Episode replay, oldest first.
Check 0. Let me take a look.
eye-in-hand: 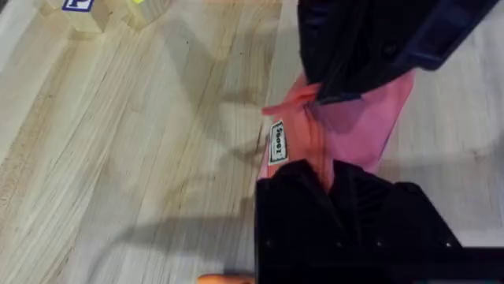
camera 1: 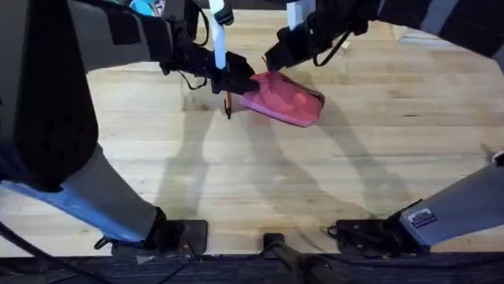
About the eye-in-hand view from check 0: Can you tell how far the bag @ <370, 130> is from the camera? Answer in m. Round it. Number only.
0.21

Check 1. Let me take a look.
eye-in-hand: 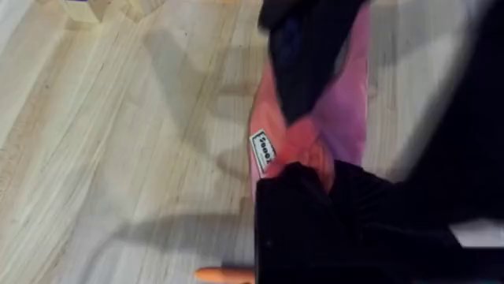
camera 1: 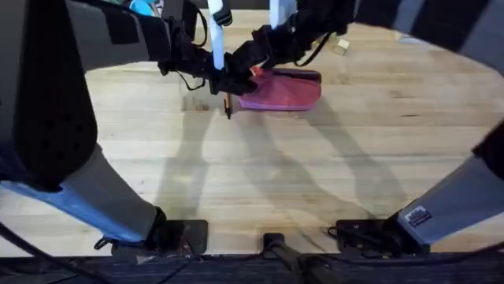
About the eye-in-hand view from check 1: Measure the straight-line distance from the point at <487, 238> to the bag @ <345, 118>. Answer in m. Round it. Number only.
0.18

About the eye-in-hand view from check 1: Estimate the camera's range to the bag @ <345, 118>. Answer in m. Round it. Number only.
0.20

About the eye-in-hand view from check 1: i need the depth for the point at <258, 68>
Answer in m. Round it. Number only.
0.30

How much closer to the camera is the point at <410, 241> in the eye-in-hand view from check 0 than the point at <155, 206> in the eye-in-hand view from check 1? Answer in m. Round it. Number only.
0.12

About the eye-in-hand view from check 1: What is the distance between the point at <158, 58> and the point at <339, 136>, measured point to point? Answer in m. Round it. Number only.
0.21

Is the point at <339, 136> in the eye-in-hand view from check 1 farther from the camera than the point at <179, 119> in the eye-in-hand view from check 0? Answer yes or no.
no

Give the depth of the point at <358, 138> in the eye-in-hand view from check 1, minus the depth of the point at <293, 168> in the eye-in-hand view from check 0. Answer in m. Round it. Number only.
0.03

